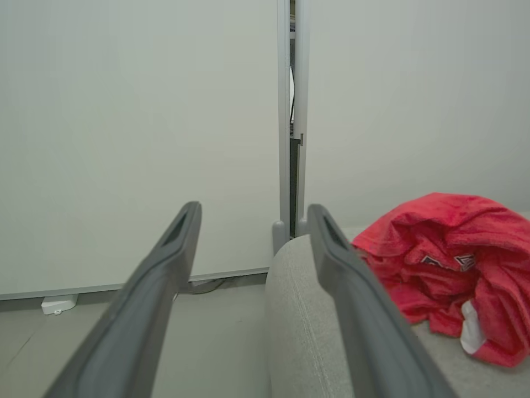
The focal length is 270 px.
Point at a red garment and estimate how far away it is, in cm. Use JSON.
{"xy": [456, 250], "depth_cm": 26.5}
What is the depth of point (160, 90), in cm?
65.9
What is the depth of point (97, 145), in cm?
68.7
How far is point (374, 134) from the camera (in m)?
0.75
